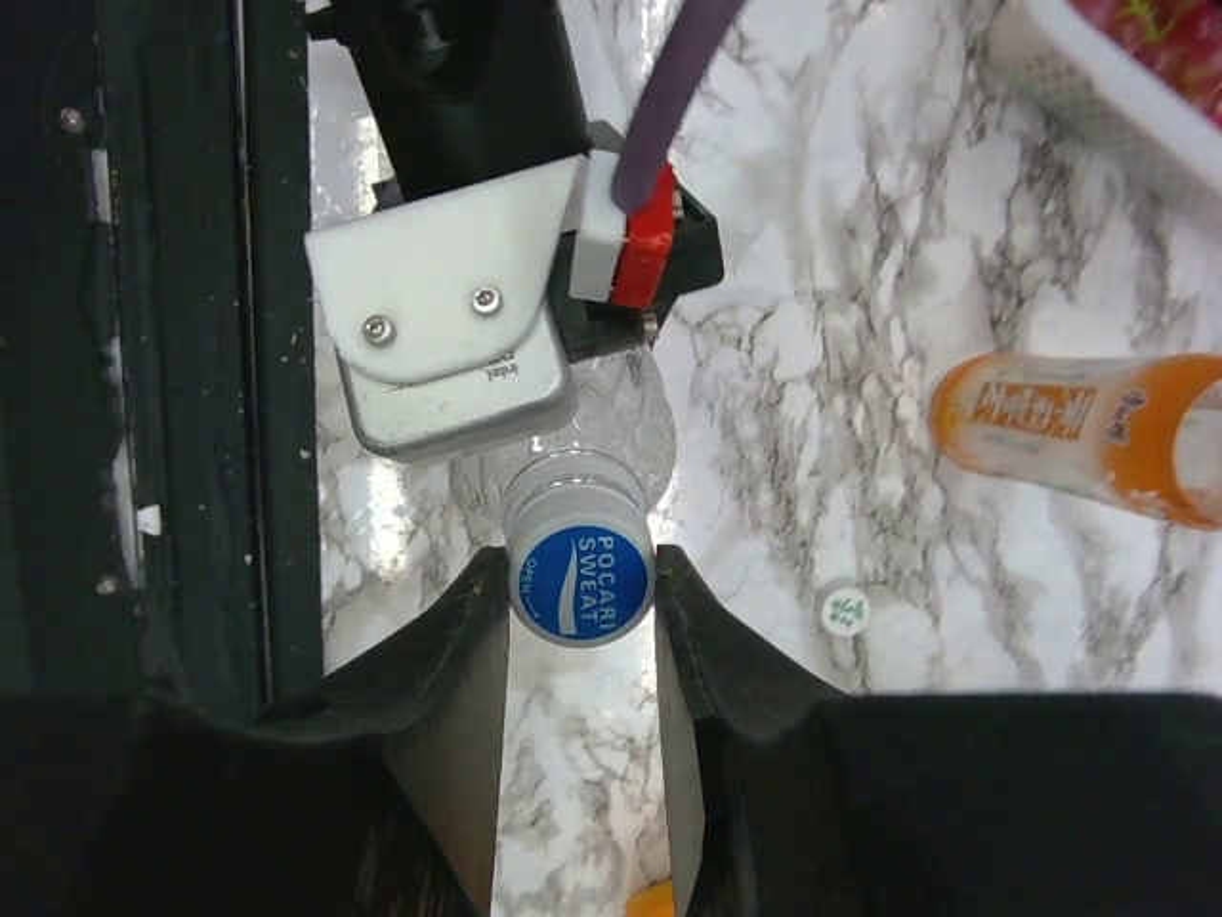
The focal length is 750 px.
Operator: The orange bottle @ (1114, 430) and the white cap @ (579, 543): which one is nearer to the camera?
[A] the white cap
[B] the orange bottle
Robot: A
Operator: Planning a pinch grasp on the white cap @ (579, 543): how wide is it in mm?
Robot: 26 mm
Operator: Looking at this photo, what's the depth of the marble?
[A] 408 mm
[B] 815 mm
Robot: A
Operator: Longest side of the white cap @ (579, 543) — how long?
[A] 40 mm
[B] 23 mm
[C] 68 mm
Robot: A
